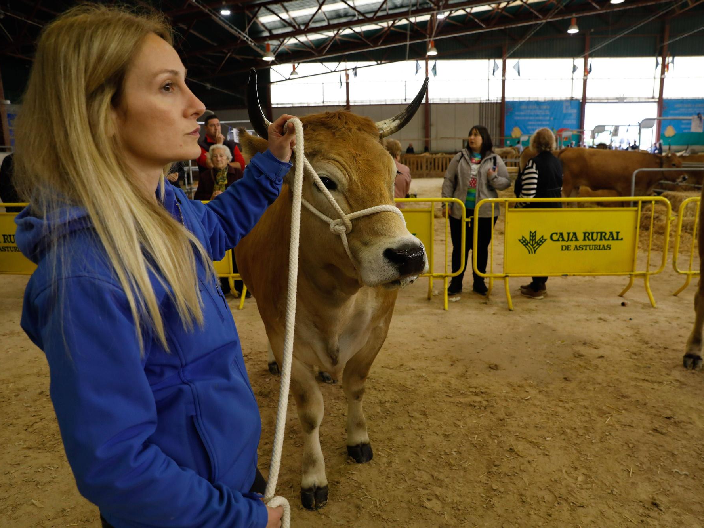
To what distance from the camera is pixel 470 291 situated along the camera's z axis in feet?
20.7

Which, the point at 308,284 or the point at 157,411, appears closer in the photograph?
the point at 157,411

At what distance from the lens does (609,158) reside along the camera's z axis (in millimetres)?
12078

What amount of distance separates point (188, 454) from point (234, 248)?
4102 mm

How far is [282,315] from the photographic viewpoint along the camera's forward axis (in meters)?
2.48

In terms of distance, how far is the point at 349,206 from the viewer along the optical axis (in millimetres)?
1928

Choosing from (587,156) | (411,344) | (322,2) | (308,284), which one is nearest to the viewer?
(308,284)

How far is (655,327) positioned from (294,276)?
4.87 metres

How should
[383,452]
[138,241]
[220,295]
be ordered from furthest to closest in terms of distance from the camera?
[383,452]
[220,295]
[138,241]

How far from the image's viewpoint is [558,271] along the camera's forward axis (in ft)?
18.5

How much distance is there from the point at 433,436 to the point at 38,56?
2.90 metres

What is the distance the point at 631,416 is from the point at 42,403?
4386 millimetres

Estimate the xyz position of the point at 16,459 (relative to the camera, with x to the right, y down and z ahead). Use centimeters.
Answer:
(-211, 123, 297)

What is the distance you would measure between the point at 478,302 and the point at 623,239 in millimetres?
1904

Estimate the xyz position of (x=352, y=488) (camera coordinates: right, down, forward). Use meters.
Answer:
(0.00, 1.29, 2.67)

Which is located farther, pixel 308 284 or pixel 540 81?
pixel 540 81

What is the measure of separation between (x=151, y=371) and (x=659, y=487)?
9.29 feet

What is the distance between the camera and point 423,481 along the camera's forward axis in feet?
8.81

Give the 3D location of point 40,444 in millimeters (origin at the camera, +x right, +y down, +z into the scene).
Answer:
(-2064, 1194, 3130)

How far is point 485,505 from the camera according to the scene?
2477 millimetres

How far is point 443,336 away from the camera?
4794 millimetres

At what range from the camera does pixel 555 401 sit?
3467 mm

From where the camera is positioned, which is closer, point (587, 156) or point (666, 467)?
point (666, 467)
